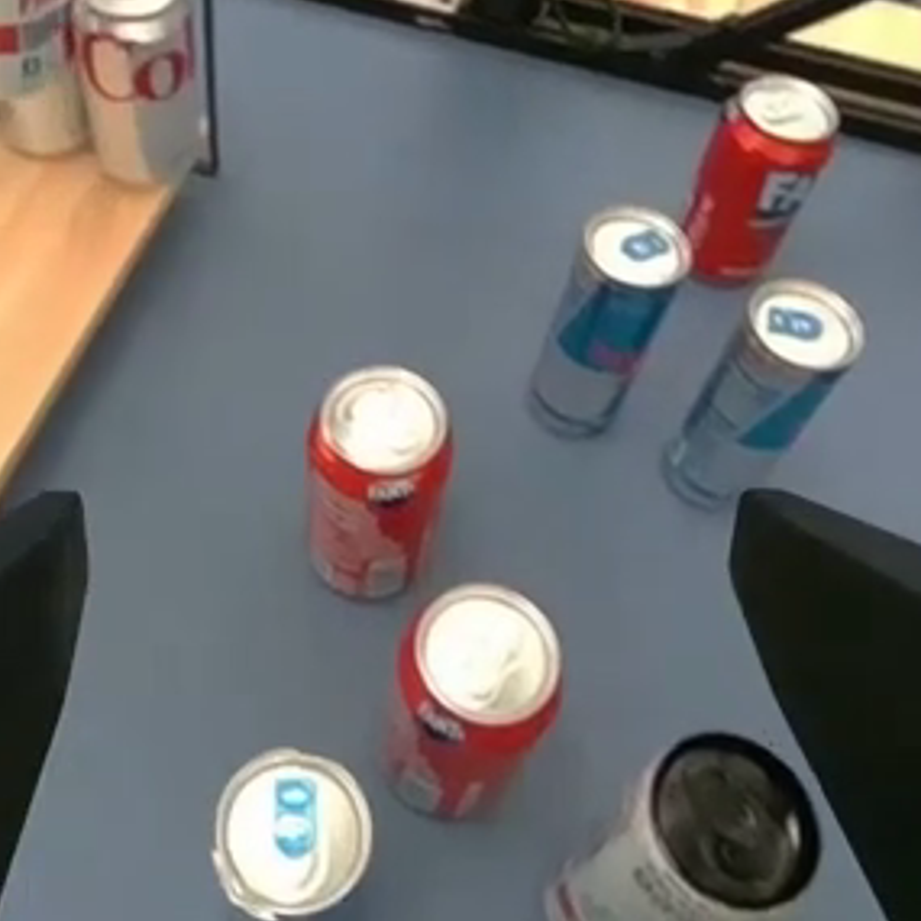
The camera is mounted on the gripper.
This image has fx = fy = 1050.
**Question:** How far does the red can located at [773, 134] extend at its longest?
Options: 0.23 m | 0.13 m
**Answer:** 0.13 m

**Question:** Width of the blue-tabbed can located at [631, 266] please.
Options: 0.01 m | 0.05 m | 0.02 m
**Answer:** 0.05 m

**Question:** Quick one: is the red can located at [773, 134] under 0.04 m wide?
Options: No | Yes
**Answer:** No

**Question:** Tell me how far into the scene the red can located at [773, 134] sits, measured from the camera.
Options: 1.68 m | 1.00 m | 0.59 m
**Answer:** 0.59 m

